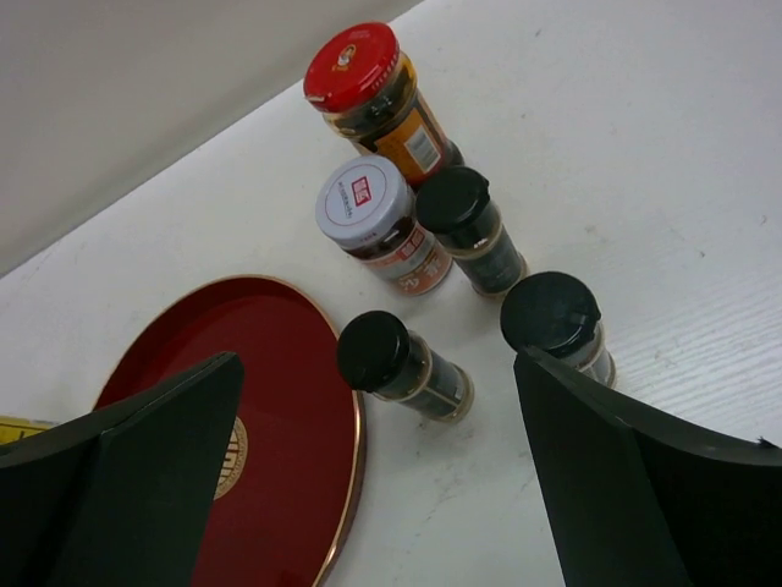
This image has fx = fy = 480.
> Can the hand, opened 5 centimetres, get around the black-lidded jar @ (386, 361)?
yes
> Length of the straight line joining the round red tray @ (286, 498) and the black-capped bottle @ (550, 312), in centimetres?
24.3
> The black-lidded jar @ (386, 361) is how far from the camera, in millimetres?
230
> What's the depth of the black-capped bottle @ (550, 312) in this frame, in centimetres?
20.4
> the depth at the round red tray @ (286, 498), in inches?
13.5
